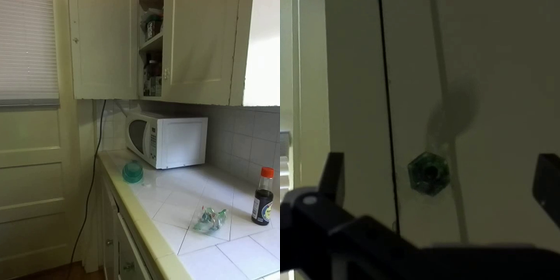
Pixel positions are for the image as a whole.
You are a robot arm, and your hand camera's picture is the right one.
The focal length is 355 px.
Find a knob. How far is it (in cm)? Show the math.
Position in the image: (429, 173)
Endpoints: (427, 152), (430, 195)
Size in the image = √((430 - 427)² + (195 - 152)²) = 43 px
Physical size ≈ 2.9 cm
Depth = focal length × physical size / size in the image = 355 × 2.9 / 43 = 23.9 cm
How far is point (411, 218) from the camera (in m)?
0.253
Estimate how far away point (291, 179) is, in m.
0.588
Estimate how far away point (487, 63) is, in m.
0.291
